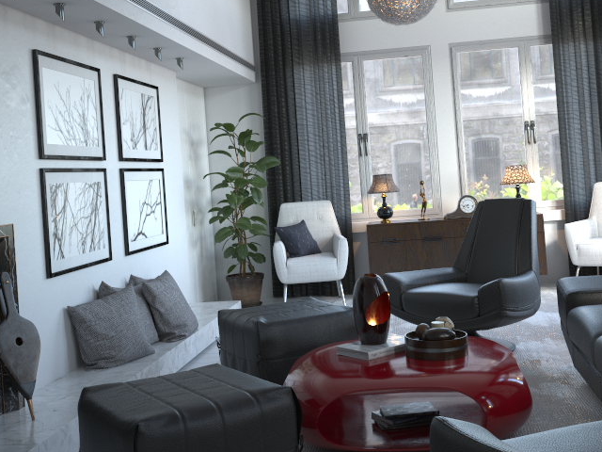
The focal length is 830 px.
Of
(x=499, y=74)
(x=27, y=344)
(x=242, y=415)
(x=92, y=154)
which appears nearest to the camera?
(x=242, y=415)

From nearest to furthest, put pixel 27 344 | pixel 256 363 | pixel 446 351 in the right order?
1. pixel 446 351
2. pixel 27 344
3. pixel 256 363

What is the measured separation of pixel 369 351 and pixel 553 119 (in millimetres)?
4383

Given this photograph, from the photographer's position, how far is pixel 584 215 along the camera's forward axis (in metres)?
6.86

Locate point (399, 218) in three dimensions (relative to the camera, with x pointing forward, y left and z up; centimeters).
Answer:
(722, -85, 6)

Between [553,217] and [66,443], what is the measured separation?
15.9ft

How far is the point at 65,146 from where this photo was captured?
4.21 meters

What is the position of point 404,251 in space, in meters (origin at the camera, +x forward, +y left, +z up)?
(6.73, -0.84, -0.21)

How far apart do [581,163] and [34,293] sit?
470 centimetres

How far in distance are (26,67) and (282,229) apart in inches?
125

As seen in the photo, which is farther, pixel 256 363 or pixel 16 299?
pixel 256 363

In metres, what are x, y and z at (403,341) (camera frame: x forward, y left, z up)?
(3.42, -0.41, -0.47)

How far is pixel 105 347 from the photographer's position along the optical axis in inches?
166

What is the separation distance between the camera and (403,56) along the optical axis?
23.3ft

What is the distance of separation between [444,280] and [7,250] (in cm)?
251

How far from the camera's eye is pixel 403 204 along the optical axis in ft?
23.7

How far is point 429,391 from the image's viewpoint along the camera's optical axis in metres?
3.78

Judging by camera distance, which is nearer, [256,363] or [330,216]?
[256,363]

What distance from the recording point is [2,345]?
331 cm

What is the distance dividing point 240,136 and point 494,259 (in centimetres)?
266

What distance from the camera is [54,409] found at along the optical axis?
3.50 m

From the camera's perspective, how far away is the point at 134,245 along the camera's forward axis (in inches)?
202

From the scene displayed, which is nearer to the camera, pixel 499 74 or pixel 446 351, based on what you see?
pixel 446 351
